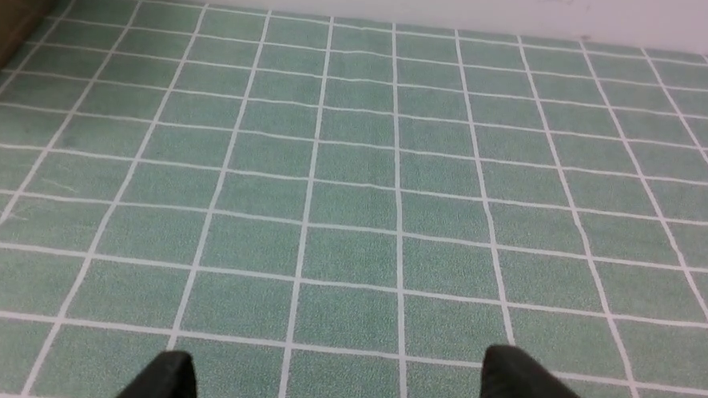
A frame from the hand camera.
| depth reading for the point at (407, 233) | 369 mm |
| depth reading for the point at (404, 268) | 348 mm |
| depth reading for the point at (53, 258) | 323 mm |
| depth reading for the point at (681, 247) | 389 mm |
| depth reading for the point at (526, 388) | 99 mm |
